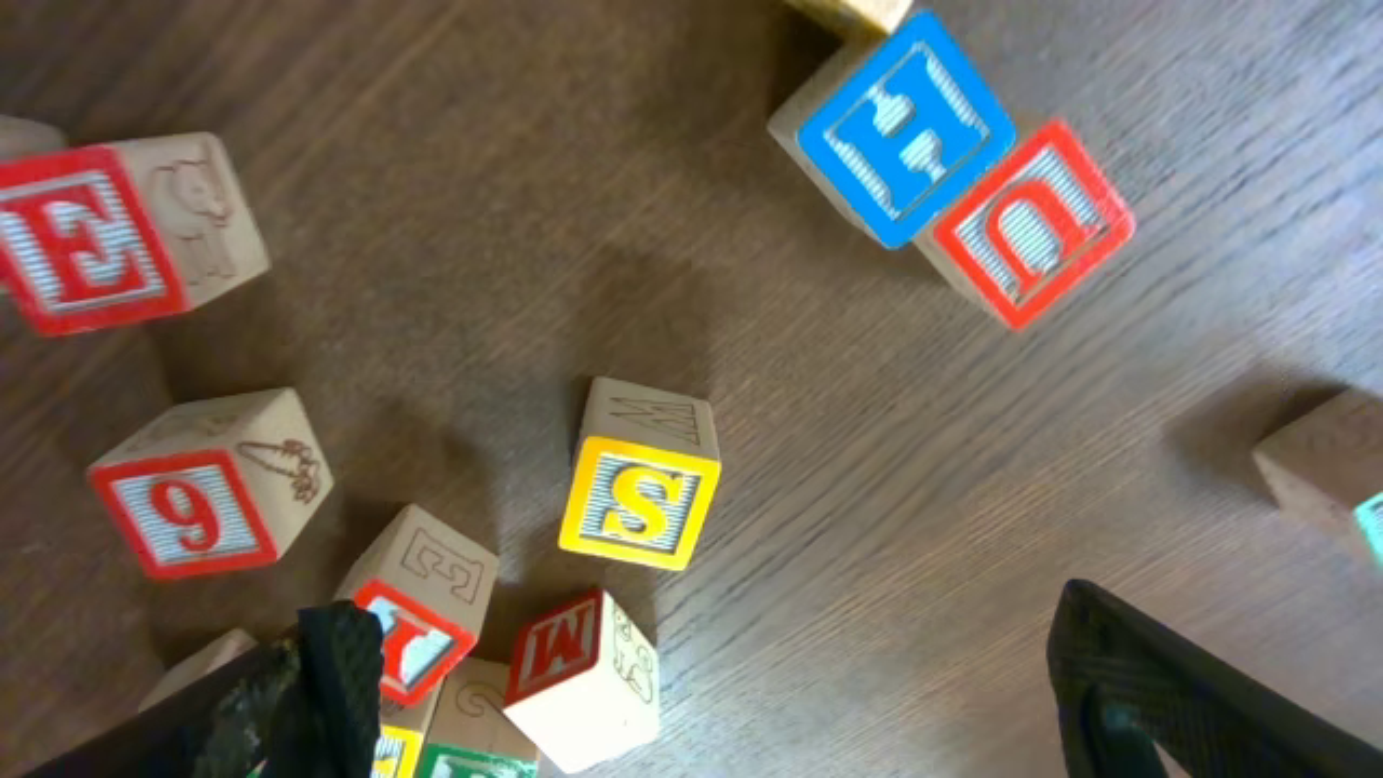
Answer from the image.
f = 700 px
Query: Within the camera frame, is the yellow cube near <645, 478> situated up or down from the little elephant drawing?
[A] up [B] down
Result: [B]
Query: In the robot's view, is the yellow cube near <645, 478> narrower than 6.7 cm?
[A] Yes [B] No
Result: [A]
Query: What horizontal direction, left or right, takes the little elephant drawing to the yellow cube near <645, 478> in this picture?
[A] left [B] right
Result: [B]
